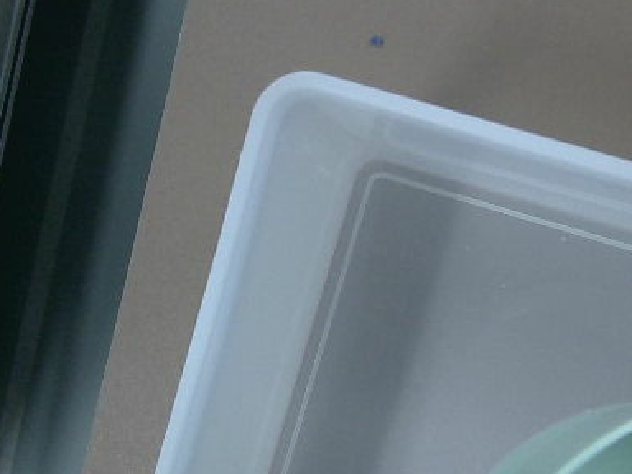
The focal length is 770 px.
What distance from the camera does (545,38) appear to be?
0.925 feet

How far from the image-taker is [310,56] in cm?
30.3

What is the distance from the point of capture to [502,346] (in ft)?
0.93

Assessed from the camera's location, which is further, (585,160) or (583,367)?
(583,367)

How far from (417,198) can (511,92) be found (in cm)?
5.3

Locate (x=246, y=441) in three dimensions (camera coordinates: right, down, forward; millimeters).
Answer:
(-28, 82, 305)

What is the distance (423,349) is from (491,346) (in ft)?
0.08

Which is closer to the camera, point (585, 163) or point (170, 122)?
point (585, 163)

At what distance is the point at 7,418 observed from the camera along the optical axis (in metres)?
1.25

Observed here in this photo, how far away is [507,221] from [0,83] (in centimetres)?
102.8

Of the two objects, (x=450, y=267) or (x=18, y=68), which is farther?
(x=18, y=68)

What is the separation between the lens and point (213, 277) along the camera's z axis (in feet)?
0.67

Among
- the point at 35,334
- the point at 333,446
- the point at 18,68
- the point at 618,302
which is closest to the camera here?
the point at 618,302

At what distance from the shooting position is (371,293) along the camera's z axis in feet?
0.97

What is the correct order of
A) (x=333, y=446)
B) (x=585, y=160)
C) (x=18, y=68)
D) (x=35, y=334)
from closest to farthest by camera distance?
(x=585, y=160)
(x=333, y=446)
(x=18, y=68)
(x=35, y=334)

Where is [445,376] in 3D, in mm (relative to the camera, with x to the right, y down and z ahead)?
(49, 53, 288)

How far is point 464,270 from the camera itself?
286 mm

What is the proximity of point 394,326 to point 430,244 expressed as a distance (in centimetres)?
3.5

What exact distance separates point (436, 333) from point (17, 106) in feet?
3.62

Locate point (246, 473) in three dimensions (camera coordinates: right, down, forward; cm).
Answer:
(-2.8, 9.4, 30.5)

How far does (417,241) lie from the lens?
11.43 inches

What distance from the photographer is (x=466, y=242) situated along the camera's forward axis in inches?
11.26

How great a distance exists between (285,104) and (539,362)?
0.14 meters
